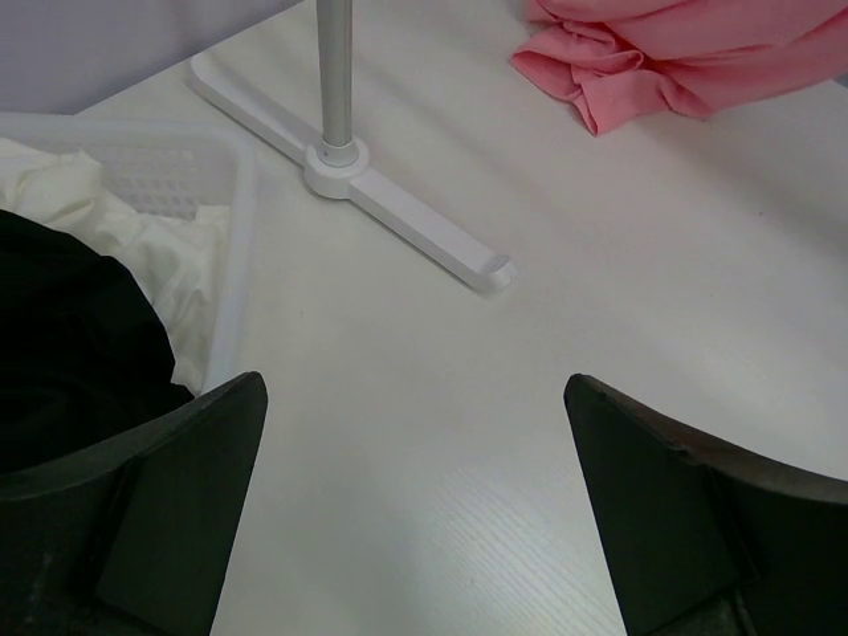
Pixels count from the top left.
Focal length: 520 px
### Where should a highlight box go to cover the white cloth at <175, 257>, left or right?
left

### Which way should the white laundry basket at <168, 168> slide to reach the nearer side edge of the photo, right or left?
left

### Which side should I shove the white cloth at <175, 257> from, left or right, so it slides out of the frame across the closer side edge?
right

